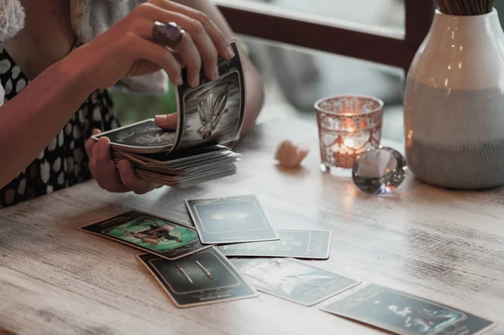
1. What's the ring with stone seen at <167, 34>'s width in inches?
1.0 inches
2. Not the pixel distance, the real one: how far is the deck of tarot cards seen at <191, 134> from the tarot card seen at <149, 234> in inches?
3.7 inches
3. Looking at the glass candle holder, how wide is it in inches?
2.8 inches
4. Which one is closer to the lens, the ring with stone seen at <167, 34> or the glass candle holder, in this image?
the ring with stone
5. What's the range from the camera to the deck of tarot cards in inches?
37.1 inches
6. Can u tell how long the tarot card seen at <149, 234> is
Measure in inches.
4.4 inches
